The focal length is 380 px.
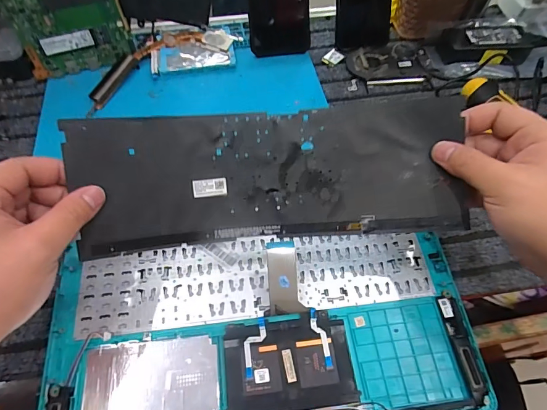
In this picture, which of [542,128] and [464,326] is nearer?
[542,128]

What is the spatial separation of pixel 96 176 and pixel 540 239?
0.321m

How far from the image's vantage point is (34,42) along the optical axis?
1.526 feet

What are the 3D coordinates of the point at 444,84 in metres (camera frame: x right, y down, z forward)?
(0.217, -0.152, 0.479)

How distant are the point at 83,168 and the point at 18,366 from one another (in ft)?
0.589

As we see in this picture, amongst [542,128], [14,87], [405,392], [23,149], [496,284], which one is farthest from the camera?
[14,87]

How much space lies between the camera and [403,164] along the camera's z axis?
32.0cm

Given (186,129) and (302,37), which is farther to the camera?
(302,37)

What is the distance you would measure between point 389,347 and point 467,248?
13.2 centimetres

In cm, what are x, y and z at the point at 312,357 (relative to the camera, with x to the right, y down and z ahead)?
(3.3, 12.9, 31.8)

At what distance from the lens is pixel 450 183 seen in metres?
0.312

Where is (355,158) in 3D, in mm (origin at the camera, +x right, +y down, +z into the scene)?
(71, -39, 324)

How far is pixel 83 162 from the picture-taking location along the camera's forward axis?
0.934 ft

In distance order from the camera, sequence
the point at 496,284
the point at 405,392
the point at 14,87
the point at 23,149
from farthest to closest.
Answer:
the point at 14,87 → the point at 23,149 → the point at 496,284 → the point at 405,392

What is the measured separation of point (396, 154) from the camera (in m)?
0.320

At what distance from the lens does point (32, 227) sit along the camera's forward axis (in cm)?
24.5

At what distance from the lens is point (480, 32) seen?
0.510 m

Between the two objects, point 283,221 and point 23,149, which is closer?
point 283,221

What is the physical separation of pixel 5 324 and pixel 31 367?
0.112m

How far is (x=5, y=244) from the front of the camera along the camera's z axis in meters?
0.231

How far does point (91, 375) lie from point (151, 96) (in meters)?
0.325

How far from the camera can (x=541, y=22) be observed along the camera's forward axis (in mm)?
562

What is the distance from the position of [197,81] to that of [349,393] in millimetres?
399
